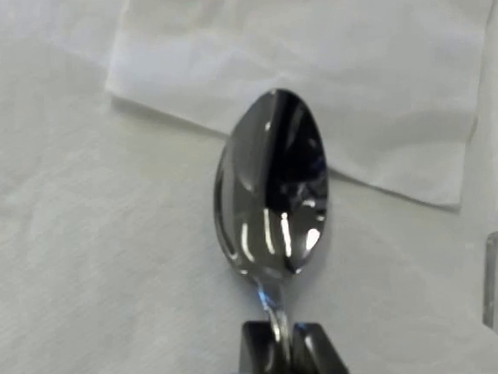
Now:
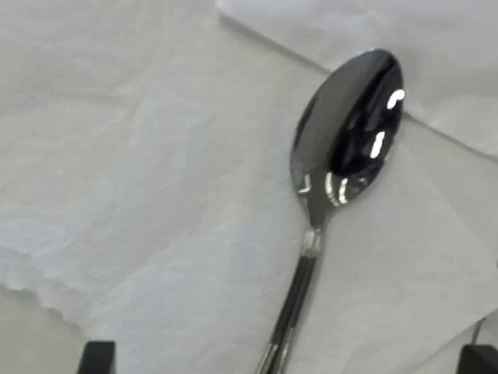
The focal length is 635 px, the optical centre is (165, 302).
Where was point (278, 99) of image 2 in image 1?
[197, 182]
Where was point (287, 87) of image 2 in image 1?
[205, 166]
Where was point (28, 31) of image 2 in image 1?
out of view
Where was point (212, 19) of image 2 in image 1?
[105, 104]
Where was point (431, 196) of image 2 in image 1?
[393, 262]
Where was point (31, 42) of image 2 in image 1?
out of view
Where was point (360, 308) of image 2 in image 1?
out of view
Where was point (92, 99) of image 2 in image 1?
out of view
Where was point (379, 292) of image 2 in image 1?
out of view
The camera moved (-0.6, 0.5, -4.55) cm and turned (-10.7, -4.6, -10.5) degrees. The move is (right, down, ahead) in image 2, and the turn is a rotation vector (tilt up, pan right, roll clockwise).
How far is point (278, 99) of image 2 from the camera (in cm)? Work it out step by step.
Same point in image 1: (197, 182)
Lens distortion: small
Corrected for the turn = (197, 182) rotated by (10.7, 4.6, 10.5) degrees = (286, 65)
Disparity in y = 65 − 99 = -34 px
Pixels from centre = 65 − 302 = -237 px
Depth = (focal length × move down − pixels from centre × move ahead) ÷ disparity = (635 × 0.5 − (-237) × (-4.55)) ÷ (-34) = (317.5 − 1078.35) ÷ (-34) = -760.85 ÷ (-34) = 22.4 cm
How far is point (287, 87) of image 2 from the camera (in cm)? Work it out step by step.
Same point in image 1: (205, 166)
Lens distortion: small
Corrected for the turn = (205, 166) rotated by (10.7, 4.6, 10.5) degrees = (298, 49)
Disparity in y = 49 − 87 = -38 px
Pixels from centre = 49 − 302 = -253 px
Depth = (focal length × move down − pixels from centre × move ahead) ÷ disparity = (635 × 0.5 − (-253) × (-4.55)) ÷ (-38) = (317.5 − 1151.15) ÷ (-38) = -833.65 ÷ (-38) = 21.9 cm
